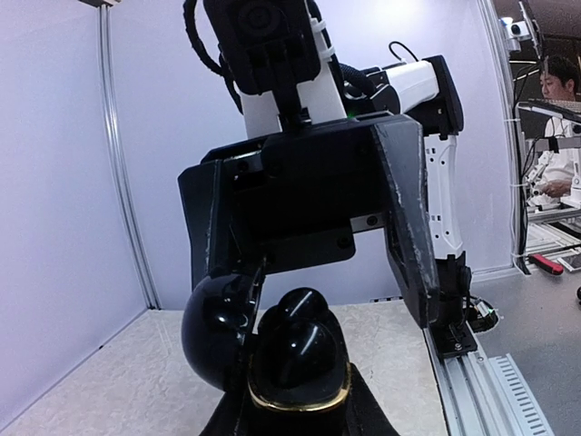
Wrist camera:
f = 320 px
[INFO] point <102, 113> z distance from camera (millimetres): 770
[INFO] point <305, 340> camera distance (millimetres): 70
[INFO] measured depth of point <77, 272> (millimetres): 646
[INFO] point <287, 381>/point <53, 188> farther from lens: point <53, 188>
